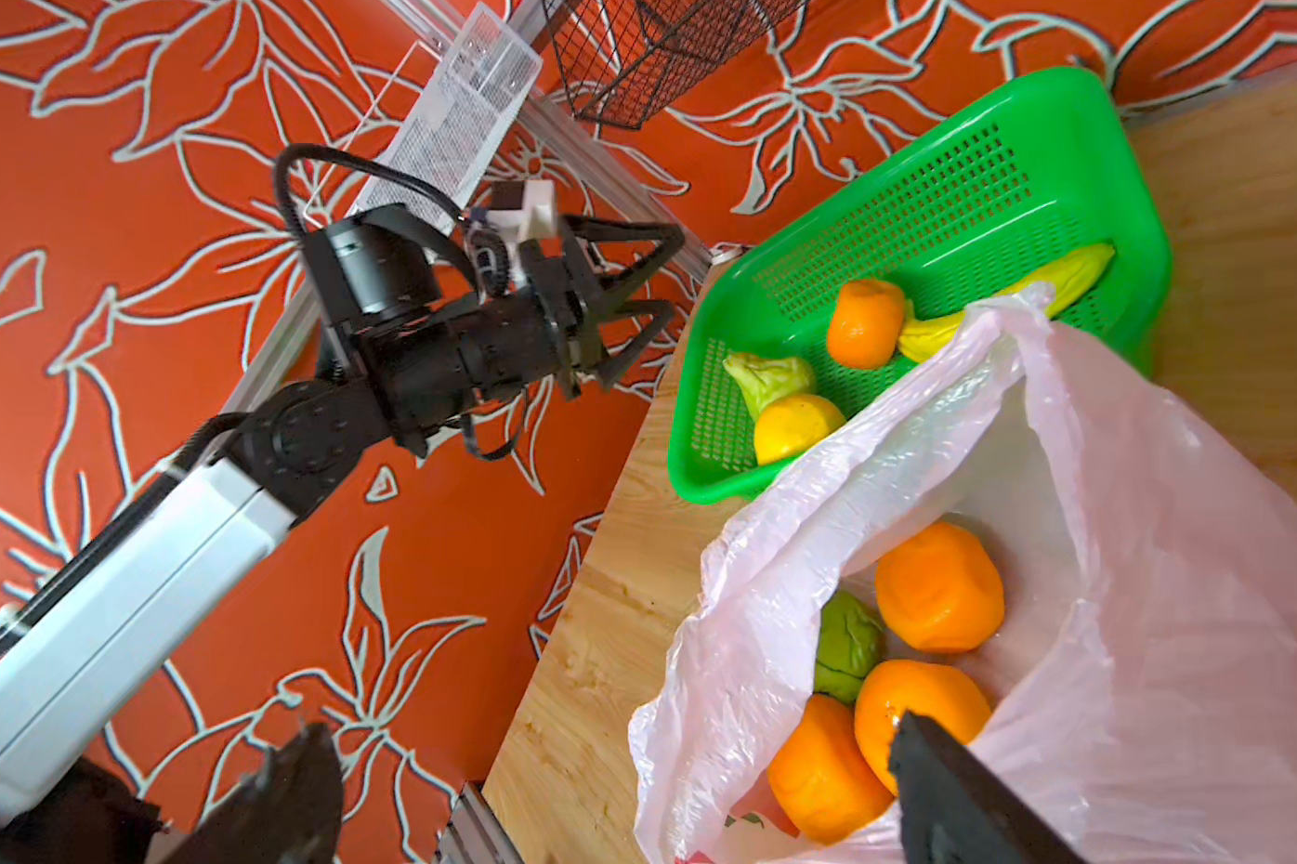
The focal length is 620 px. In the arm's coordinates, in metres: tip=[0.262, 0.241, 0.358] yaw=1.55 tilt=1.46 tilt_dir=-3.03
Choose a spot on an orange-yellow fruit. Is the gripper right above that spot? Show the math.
Orange-yellow fruit: pixel (829, 792)
Going straight down, the gripper lands: below the picture
Gap right in the picture ≈ -0.136 m
Gap up in the picture ≈ 0.112 m
Picture right, in the arm's axes = (cos(yaw), sin(yaw)) = (cos(1.55), sin(1.55)) = (0.021, 1.000)
Picture up, in the arm's axes = (-sin(yaw), cos(yaw)) = (-1.000, 0.021)
Move = gap right * picture right + gap up * picture up = -0.136 * (0.021, 1.000) + 0.112 * (-1.000, 0.021) = (-0.115, -0.134) m
Target = tip + move = (0.262, 0.241) + (-0.115, -0.134) = (0.147, 0.107) m
Distance to move = sqrt((-0.115)^2 + (-0.134)^2) = 0.177 m
Lined up (within 0.02 m)? 0.177 >= 0.02, so no
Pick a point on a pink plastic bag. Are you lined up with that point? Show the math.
Pink plastic bag: pixel (1175, 733)
Going straight down, the gripper lands: below the picture
Gap right in the picture ≈ 0.045 m
Gap up in the picture ≈ 0.034 m
Picture right, in the arm's axes = (cos(yaw), sin(yaw)) = (cos(1.55), sin(1.55)) = (0.021, 1.000)
Picture up, in the arm's axes = (-sin(yaw), cos(yaw)) = (-1.000, 0.021)
Move = gap right * picture right + gap up * picture up = 0.045 * (0.021, 1.000) + 0.034 * (-1.000, 0.021) = (-0.033, 0.046) m
Target = tip + move = (0.262, 0.241) + (-0.033, 0.046) = (0.229, 0.287) m
Distance to move = sqrt((-0.033)^2 + 0.046^2) = 0.057 m
Lined up (within 0.02 m)? 0.057 >= 0.02, so no
